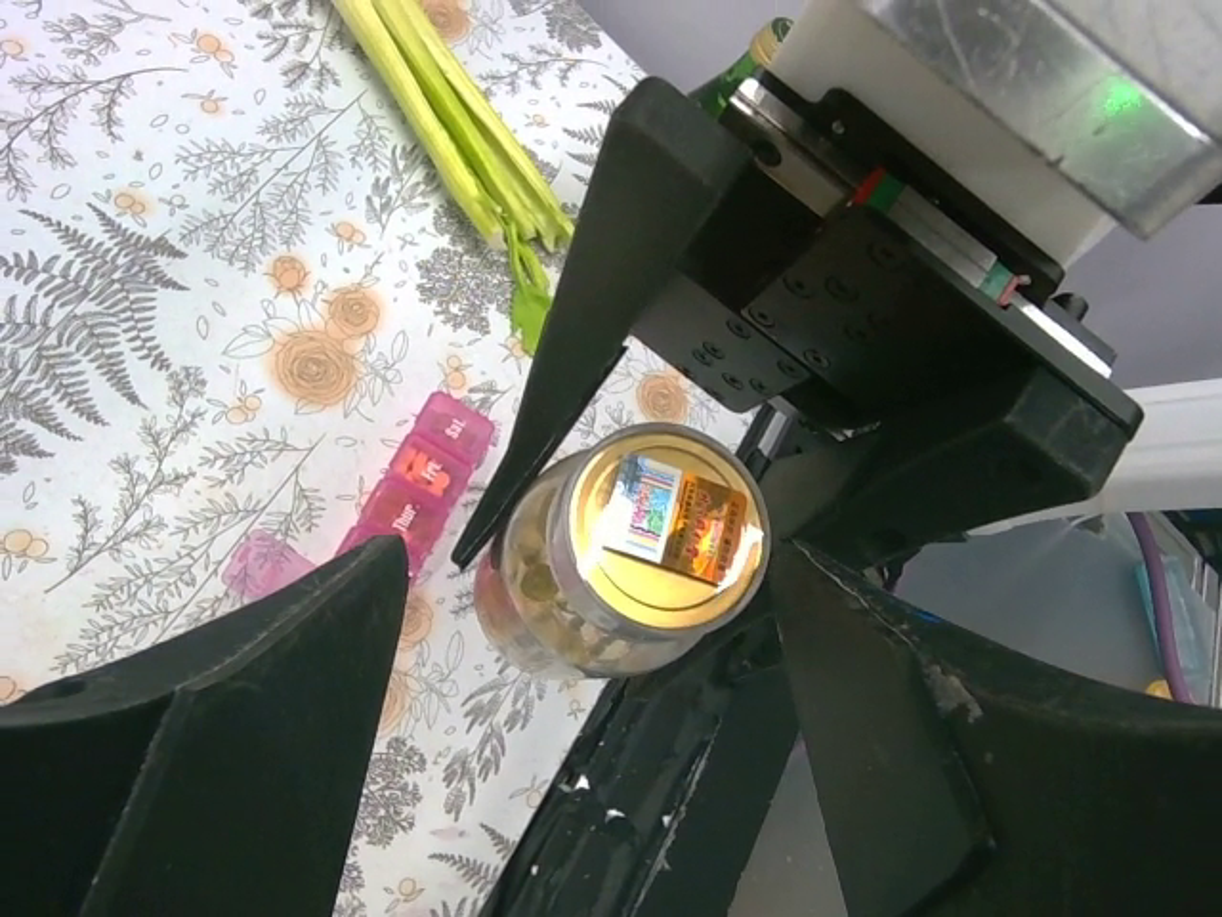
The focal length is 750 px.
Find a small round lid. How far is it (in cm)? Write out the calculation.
Pixel: (669, 520)
Opposite edges: (654, 425), (679, 628)
Span in the image = sqrt((679 - 654)^2 + (628 - 425)^2) = 205 px
Actual span ≈ 3.7 cm
Distance from the camera = focal length * actual span / span in the image = 750 * 3.7 / 205 = 13.5 cm
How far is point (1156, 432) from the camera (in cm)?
33.5
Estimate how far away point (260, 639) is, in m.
0.090
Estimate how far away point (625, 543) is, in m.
0.131
